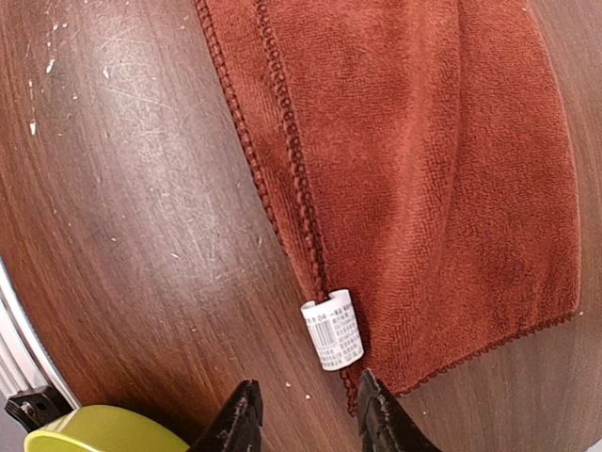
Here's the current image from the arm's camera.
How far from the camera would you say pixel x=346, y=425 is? About 13.9 centimeters.
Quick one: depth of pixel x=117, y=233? About 12.4 centimeters.
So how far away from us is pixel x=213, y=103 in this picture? About 11.5 centimeters.
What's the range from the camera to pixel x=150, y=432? About 11.7 centimeters.
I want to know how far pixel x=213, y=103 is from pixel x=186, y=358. About 11.3 centimeters.
